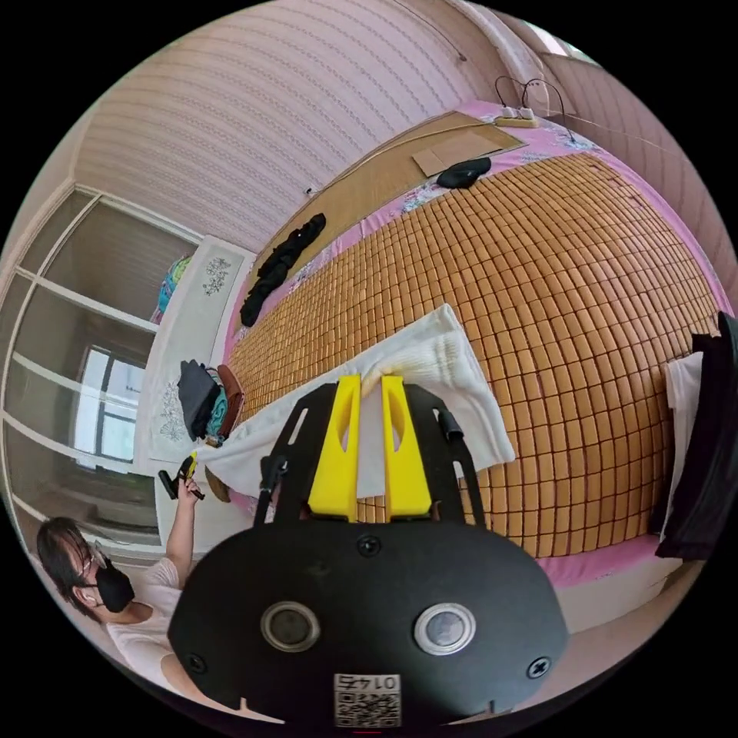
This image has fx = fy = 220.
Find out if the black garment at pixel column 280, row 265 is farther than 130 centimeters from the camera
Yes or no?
no
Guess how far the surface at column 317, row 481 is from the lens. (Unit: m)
0.066 meters
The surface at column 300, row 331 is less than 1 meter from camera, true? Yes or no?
yes
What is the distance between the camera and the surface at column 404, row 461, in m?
0.072 meters
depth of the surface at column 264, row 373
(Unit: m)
0.795 meters
